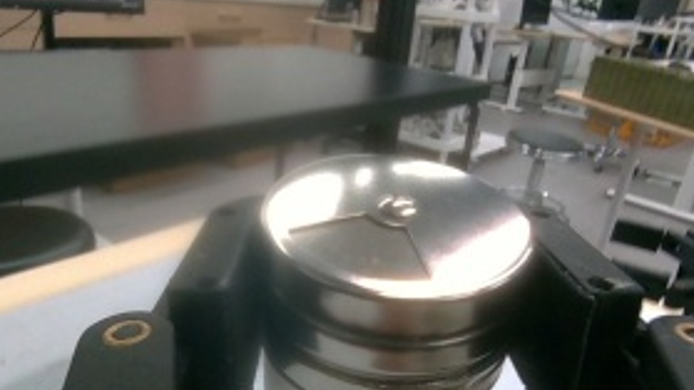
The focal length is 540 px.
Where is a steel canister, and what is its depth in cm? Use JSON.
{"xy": [399, 239], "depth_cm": 7.7}
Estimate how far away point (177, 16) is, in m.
2.722
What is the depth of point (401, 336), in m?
0.070
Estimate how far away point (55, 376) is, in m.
0.384
